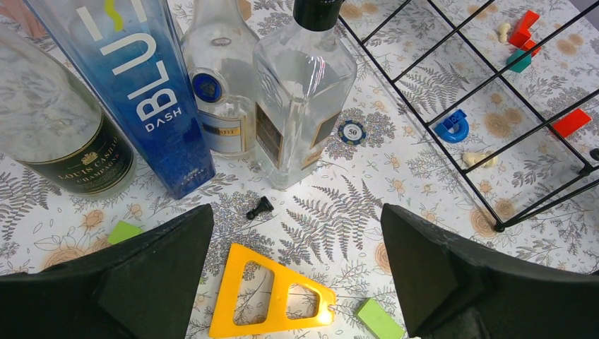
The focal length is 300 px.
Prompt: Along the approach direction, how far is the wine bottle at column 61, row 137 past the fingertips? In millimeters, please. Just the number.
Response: 96

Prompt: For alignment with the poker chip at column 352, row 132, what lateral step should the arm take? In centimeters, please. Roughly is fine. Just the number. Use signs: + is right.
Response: 8

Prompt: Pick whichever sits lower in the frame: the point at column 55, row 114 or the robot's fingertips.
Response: the robot's fingertips

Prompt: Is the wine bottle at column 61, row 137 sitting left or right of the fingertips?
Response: left

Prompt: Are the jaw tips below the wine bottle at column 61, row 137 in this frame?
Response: yes

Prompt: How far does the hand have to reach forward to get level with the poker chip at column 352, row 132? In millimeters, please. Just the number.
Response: 241

